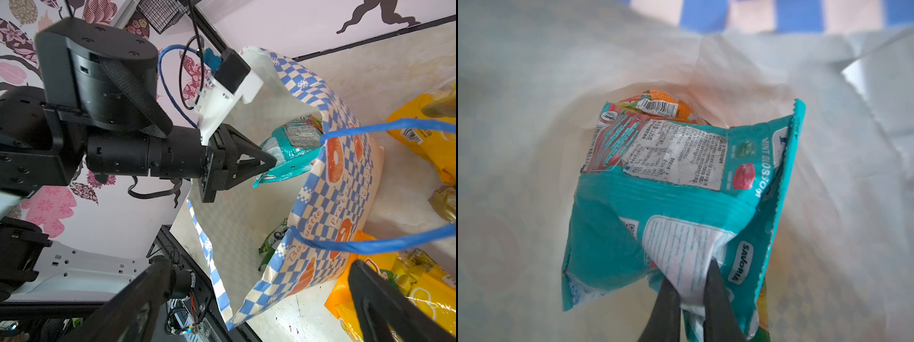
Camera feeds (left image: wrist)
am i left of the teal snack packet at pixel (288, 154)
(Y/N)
Y
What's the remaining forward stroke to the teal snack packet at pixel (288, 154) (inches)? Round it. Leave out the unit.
7
